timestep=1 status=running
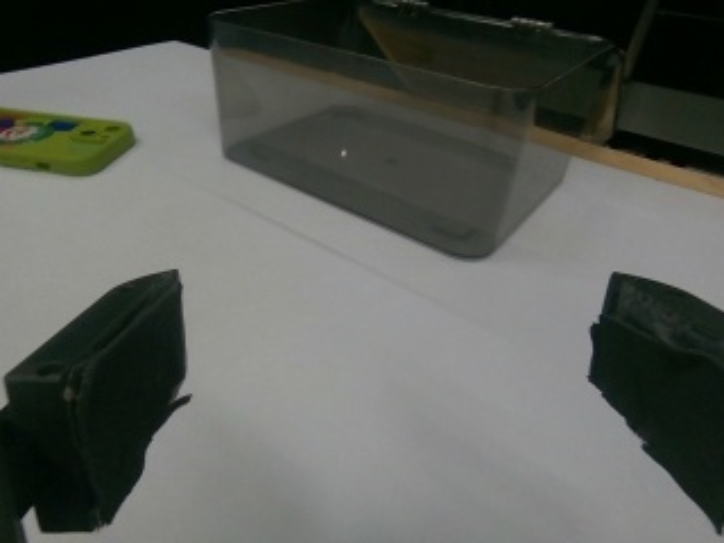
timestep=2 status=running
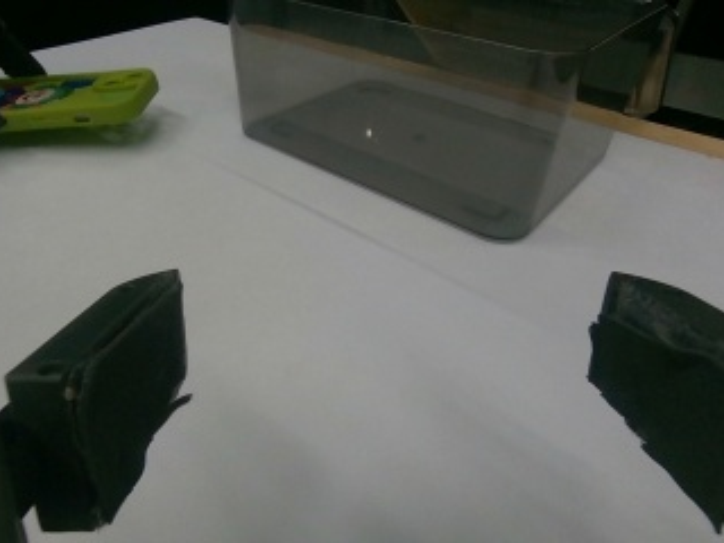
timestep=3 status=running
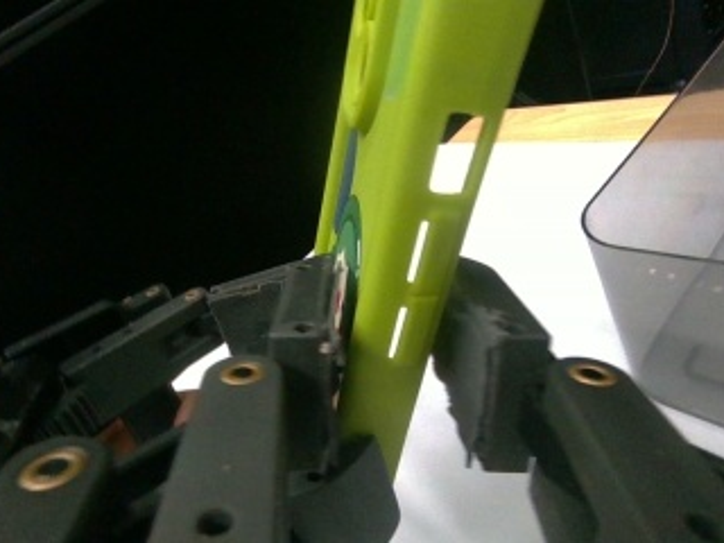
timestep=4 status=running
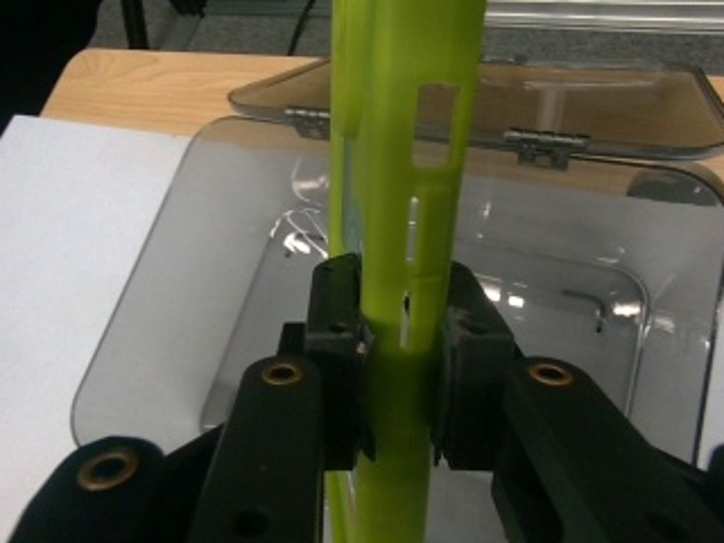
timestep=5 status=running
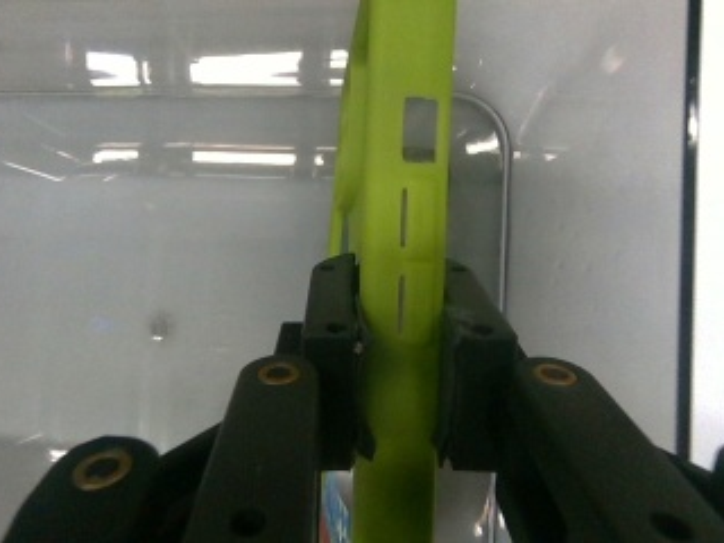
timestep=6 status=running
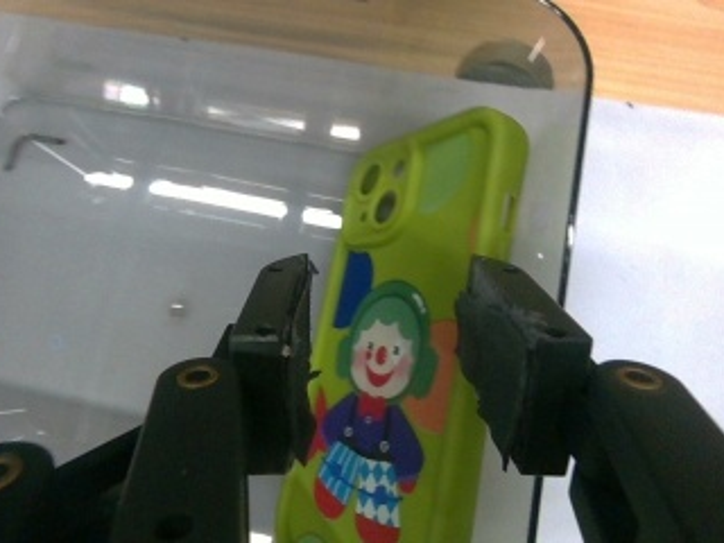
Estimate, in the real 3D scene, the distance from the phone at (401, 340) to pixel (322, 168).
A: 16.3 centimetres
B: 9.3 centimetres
B
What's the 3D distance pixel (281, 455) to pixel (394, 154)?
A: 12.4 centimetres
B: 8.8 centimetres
A
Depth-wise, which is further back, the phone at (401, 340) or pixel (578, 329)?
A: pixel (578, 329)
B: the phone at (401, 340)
B
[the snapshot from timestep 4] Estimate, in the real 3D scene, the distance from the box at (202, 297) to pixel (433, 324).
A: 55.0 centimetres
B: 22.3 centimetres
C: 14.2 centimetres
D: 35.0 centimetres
B
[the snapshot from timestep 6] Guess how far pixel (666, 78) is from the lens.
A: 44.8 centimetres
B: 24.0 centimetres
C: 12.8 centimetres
B
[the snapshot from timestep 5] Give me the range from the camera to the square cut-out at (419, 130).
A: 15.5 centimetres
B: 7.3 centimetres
B
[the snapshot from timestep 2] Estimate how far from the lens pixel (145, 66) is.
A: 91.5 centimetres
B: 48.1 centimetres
B
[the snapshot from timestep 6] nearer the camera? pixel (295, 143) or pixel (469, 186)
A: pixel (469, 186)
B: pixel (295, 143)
A
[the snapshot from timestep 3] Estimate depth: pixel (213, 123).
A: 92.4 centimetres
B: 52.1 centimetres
A
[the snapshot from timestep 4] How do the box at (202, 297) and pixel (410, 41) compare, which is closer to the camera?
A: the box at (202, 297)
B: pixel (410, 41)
B
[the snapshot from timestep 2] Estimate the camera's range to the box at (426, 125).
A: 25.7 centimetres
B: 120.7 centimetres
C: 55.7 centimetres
A
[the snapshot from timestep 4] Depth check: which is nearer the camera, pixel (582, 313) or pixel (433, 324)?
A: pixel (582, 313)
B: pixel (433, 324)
B
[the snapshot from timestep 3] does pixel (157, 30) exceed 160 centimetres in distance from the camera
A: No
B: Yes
A
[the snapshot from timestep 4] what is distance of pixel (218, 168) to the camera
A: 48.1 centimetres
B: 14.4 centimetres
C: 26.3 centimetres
C
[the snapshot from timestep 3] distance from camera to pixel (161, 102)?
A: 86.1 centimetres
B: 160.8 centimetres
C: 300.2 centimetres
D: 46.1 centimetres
A
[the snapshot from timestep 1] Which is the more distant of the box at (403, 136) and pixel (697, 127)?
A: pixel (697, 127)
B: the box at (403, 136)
A
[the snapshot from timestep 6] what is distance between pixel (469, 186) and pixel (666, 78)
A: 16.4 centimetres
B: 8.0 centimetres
A
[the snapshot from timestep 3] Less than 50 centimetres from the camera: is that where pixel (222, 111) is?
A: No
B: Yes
A
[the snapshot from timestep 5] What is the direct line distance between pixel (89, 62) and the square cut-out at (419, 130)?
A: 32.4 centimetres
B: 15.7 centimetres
B
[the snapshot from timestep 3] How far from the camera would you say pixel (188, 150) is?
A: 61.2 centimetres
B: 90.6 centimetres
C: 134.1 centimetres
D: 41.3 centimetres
B
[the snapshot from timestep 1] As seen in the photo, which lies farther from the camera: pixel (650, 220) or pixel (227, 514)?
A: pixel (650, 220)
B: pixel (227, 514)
A
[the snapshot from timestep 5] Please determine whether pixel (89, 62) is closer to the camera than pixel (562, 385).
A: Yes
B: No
B
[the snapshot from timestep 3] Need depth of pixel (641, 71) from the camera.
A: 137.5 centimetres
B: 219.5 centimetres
A
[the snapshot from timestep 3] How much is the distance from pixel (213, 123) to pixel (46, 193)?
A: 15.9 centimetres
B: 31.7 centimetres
B
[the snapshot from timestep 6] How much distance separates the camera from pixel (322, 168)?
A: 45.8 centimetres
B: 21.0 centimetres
B
